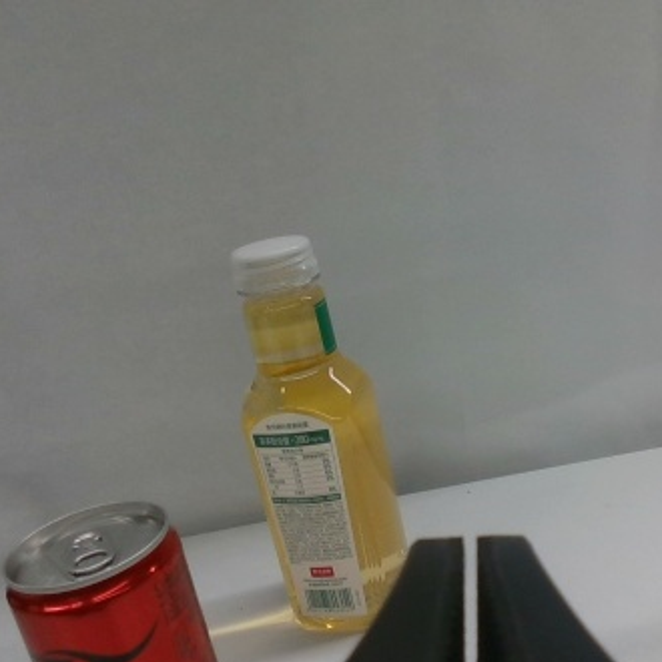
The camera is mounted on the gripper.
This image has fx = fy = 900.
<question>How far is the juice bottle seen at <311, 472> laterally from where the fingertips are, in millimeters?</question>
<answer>left 70 millimeters</answer>
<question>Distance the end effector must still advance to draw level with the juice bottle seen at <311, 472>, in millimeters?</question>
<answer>~295 millimeters</answer>
